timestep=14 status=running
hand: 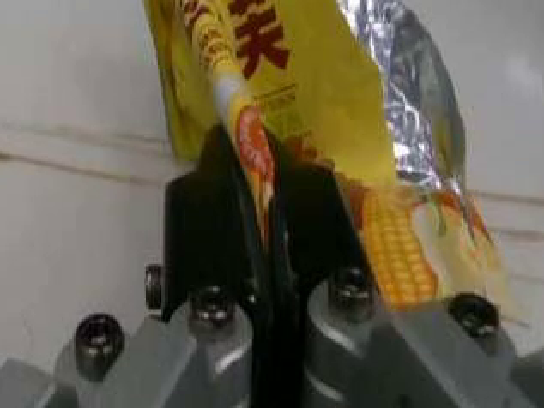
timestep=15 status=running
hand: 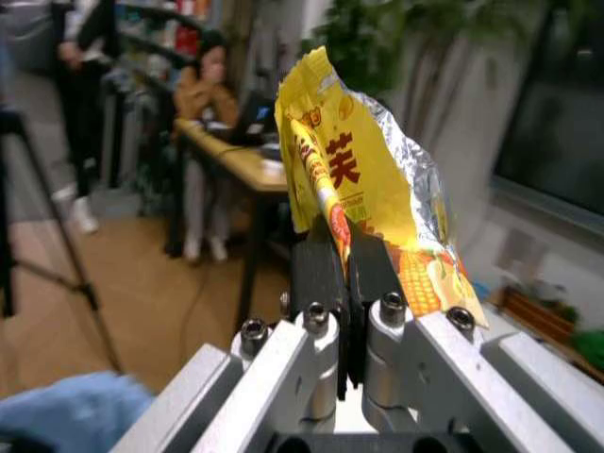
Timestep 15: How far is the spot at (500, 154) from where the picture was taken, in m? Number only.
2.073
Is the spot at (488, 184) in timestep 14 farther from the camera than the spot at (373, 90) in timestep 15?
No
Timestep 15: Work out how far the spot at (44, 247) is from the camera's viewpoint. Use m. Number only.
1.840
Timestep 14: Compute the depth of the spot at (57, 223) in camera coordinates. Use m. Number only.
0.119
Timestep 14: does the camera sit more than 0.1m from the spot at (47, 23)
Yes
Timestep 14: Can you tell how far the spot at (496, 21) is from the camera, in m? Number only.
0.209
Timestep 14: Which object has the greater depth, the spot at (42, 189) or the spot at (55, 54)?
spot at (55, 54)
